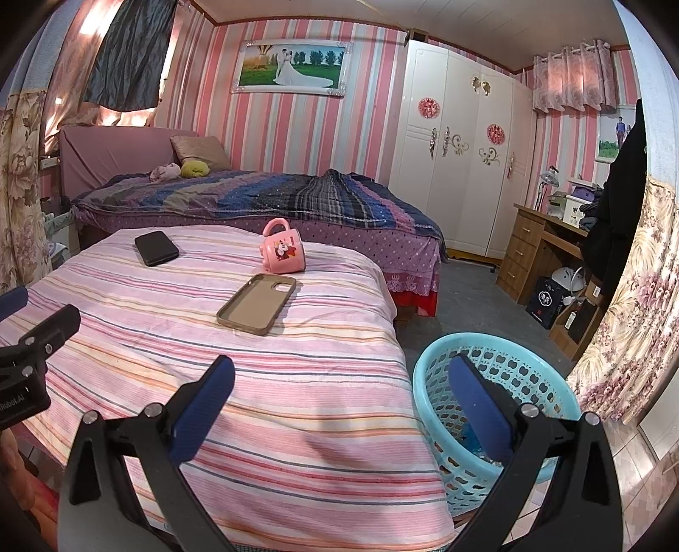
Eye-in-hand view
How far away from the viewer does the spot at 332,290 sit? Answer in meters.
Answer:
0.419 meters
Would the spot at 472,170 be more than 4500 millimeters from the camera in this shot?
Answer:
No
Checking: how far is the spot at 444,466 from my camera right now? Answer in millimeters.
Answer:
195 millimeters
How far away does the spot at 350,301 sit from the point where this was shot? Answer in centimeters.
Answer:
39.6 centimeters
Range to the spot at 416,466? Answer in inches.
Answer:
6.8 inches
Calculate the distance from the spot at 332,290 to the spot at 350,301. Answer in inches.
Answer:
1.6 inches
